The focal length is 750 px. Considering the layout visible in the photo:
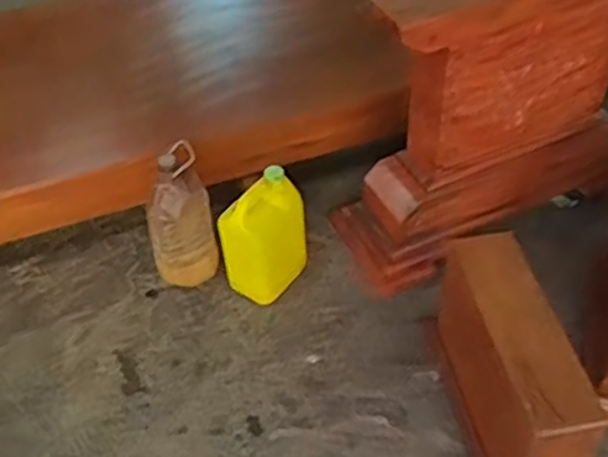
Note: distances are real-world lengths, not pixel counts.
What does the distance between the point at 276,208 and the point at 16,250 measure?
31.42 inches

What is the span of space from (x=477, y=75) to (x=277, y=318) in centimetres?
70.8

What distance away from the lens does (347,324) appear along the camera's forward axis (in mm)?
1773

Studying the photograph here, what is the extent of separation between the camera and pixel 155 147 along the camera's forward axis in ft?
6.609

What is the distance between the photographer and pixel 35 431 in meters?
1.583

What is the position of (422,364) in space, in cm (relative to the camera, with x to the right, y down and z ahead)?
(26.3, 30.5, 168.5)

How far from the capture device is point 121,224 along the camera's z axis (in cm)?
201.6

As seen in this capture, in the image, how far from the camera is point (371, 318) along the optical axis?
178.8cm

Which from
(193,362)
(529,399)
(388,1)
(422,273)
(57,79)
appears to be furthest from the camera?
(57,79)

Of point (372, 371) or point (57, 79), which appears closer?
point (372, 371)

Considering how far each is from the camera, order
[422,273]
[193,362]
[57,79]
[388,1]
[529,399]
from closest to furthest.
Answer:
1. [529,399]
2. [388,1]
3. [193,362]
4. [422,273]
5. [57,79]

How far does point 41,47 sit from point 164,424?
1.222m

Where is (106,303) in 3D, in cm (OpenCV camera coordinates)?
(-48.1, 18.2, 181.8)

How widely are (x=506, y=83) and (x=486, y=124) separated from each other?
0.095 m

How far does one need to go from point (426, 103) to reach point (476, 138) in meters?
0.141

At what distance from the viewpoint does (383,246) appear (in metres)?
1.843

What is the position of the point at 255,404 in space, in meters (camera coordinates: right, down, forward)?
(-0.104, 0.376, 1.596)

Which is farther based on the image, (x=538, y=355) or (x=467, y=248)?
(x=467, y=248)

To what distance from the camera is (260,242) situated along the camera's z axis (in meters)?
1.633

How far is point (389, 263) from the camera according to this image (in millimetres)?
1831

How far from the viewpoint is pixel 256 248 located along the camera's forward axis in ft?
5.380

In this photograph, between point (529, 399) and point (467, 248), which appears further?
point (467, 248)

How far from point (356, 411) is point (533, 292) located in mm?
465
